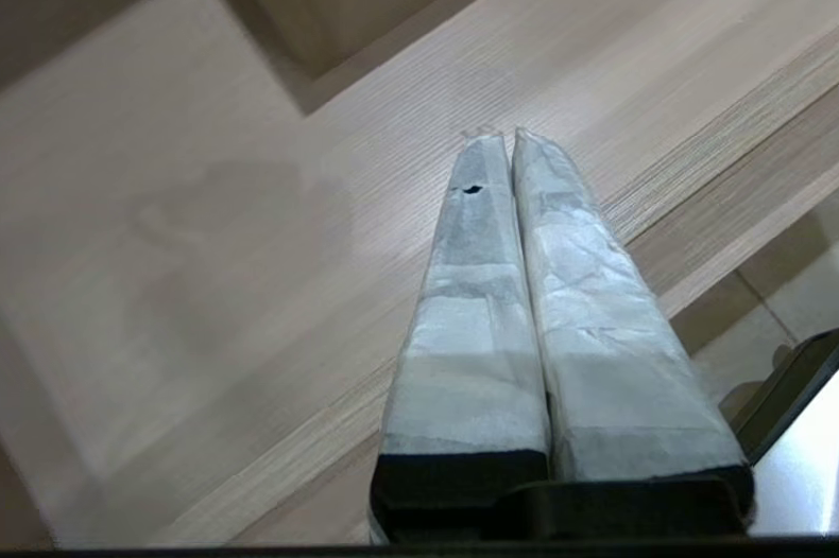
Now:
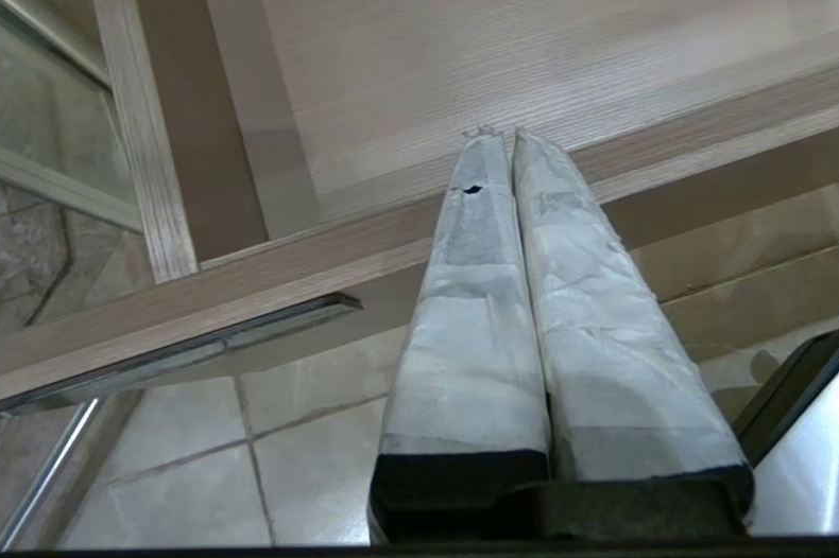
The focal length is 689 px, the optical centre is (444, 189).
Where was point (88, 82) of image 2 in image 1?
hidden
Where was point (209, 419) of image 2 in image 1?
hidden
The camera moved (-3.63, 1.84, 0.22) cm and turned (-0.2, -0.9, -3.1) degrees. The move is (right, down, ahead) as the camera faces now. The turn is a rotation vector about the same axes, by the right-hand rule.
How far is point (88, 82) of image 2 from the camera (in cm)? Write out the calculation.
In image 1: hidden, so can't triangulate
Estimated depth ≈ 55.9 cm
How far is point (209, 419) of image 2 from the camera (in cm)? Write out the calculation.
In image 1: hidden, so can't triangulate
Estimated depth ≈ 60.6 cm
